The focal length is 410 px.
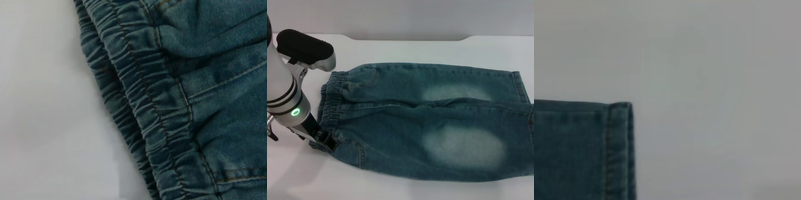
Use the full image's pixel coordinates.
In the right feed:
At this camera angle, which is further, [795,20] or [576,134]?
[795,20]

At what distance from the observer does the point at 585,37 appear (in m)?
0.399

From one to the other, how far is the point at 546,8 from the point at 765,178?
0.925ft

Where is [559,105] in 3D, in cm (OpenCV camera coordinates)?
(-9.2, 0.5, 34.8)

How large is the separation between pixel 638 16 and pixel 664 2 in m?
0.034

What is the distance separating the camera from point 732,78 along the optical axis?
36.4cm

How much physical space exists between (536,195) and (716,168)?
133 millimetres

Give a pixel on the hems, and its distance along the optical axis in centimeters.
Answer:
[619,166], 31.0 centimeters

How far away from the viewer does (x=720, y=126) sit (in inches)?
13.16

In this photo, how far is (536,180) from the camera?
1.011 ft

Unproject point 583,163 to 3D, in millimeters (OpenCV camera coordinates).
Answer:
(-64, 49, 314)

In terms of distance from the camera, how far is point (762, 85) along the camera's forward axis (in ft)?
1.177

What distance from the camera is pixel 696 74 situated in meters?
0.368

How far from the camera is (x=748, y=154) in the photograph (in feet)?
1.044

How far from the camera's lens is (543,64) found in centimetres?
37.8

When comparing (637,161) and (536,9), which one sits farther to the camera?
(536,9)

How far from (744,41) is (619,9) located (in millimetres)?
136
